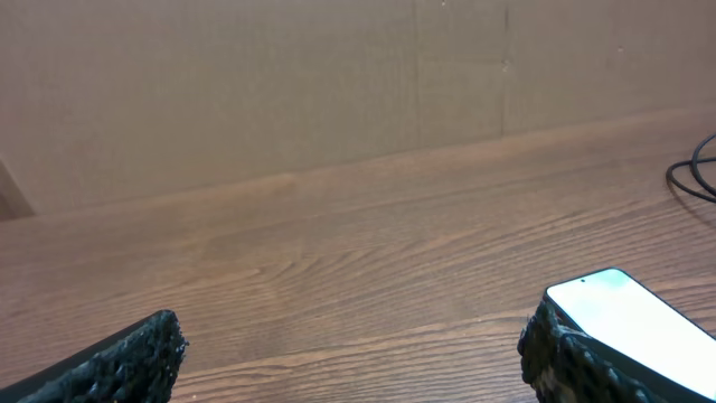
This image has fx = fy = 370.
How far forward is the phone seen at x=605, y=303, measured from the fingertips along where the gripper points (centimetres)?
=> ~15.1 cm.
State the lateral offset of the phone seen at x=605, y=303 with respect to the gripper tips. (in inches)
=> Right 7.7 in.
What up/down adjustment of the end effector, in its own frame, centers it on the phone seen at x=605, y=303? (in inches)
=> Down 5.0 in.
